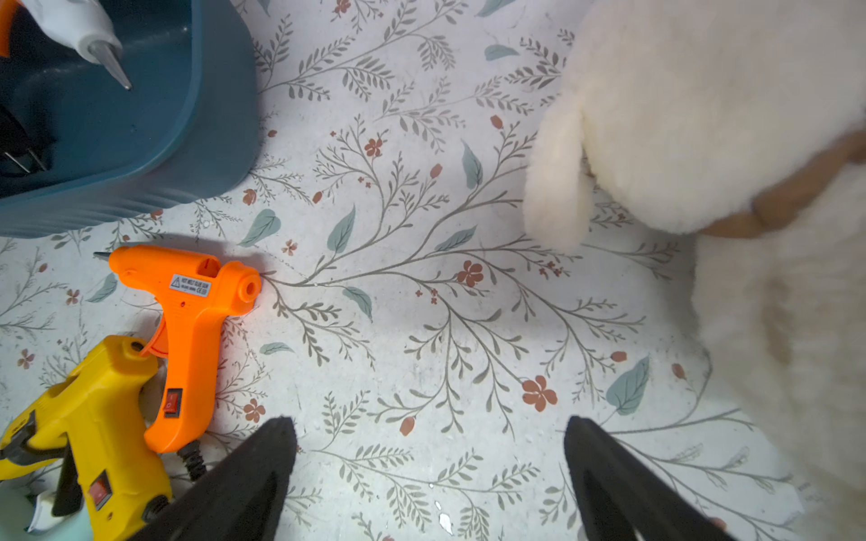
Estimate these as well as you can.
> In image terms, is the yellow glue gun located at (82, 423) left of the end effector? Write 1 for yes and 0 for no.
1
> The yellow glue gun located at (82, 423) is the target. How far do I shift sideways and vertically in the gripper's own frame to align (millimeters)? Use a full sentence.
The sideways and vertical offset from the gripper's axis to the yellow glue gun located at (82, 423) is 205 mm left and 70 mm down.
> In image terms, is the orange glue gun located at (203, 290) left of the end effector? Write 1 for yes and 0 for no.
1
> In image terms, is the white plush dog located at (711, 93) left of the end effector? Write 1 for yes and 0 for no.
0
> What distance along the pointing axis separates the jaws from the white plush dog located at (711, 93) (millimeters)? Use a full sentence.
Along the tool axis, the white plush dog located at (711, 93) sits beyond the tool tip by 54 mm.
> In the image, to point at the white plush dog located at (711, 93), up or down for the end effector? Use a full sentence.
Going by the hand-eye camera, the hand must shift toward the white plush dog located at (711, 93) up.
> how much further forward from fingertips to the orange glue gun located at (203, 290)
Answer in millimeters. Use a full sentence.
Along the gripper's pointing direction, the orange glue gun located at (203, 290) lies ahead of the fingertips by 100 mm.
